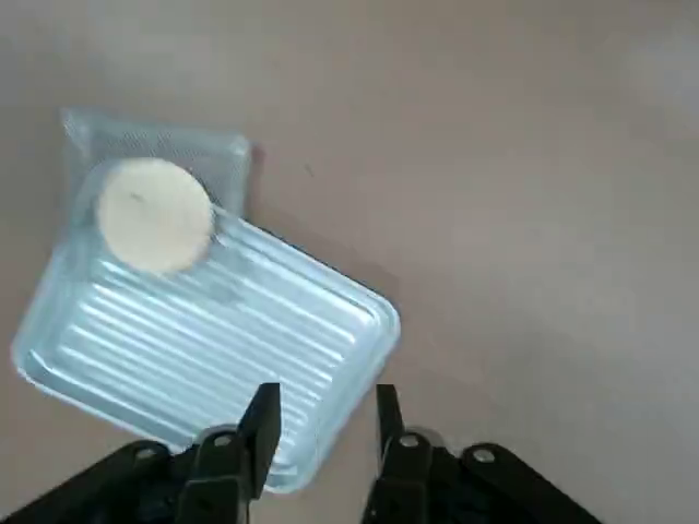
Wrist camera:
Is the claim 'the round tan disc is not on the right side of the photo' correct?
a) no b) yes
b
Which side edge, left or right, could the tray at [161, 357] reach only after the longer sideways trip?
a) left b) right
b
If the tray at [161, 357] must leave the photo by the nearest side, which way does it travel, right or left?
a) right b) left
b
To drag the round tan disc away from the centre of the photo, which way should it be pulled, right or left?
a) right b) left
b
